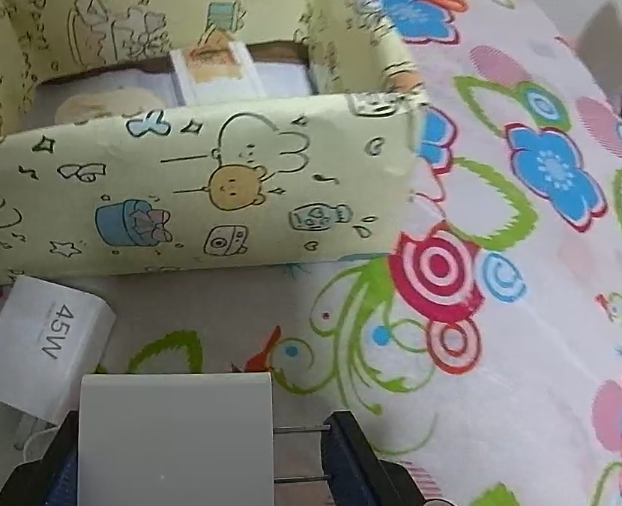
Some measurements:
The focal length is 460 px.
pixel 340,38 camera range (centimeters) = 19.4
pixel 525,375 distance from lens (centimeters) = 20.1
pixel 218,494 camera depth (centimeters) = 8.7
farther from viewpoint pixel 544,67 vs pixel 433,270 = pixel 544,67
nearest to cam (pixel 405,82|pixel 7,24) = pixel 405,82
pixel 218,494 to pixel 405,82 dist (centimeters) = 13.0
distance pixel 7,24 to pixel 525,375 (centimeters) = 32.6
